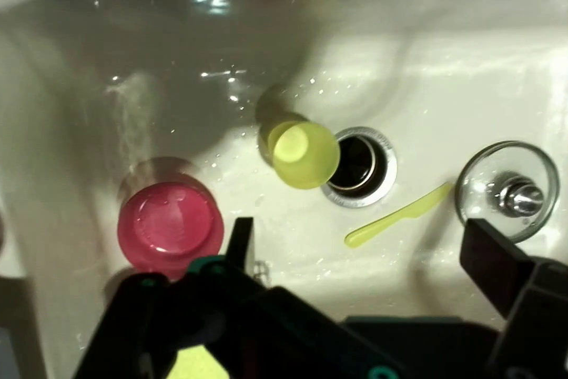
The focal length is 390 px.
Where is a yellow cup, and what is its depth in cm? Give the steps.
Location: (304, 150)
Edges: (271, 155), (339, 155)
Span in the image = 339 − 271 = 68 px
Real span ≈ 7.5 cm
Depth = focal length × real span ÷ span in the image = 390 × 7.5 ÷ 68 = 43.0 cm
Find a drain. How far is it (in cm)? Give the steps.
Location: (361, 182)
Edges: (351, 207), (372, 129)
Span in the image = √((372 − 351)² + (207 − 129)²) = 81 px
Real span ≈ 11.0 cm
Depth = focal length × real span ÷ span in the image = 390 × 11.0 ÷ 81 = 53.0 cm
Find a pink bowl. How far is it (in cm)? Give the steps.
Location: (171, 225)
Edges: (126, 256), (213, 199)
Span in the image = √((213 − 126)² + (256 − 199)²) = 104 px
Real span ≈ 12.1 cm
Depth = focal length × real span ÷ span in the image = 390 × 12.1 ÷ 104 = 45.4 cm
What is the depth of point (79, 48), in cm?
41.7
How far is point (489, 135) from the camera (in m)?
0.53
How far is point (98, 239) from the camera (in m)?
0.46
